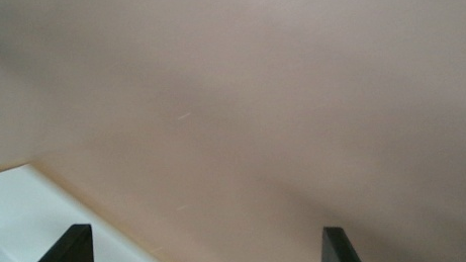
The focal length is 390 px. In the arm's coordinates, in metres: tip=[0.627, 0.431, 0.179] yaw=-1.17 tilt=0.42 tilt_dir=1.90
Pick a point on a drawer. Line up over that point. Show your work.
Drawer: at (31, 233)
Going straight down, the gripper lands at: (307, 146)
Error right in the image ≈ -0.244 m
Error up in the image ≈ -0.087 m
Image right, in the arm's axes = (cos(yaw), sin(yaw)) = (cos(-1.17), sin(-1.17)) = (0.390, -0.921)
Image up, in the arm's axes = (-sin(yaw), cos(yaw)) = (0.921, 0.390)
Move = error right × image right + error up × image up = -0.244 × (0.390, -0.921) + (-0.087) × (0.921, 0.390) = (-0.175, 0.191) m
Target = tip + move = (0.627, 0.431) + (-0.175, 0.191) = (0.452, 0.622) m
Distance to move = √((-0.175)² + 0.191²) = 0.259 m
Lined up to begin with (within 0.02 m)? 0.259 ≥ 0.02, so no
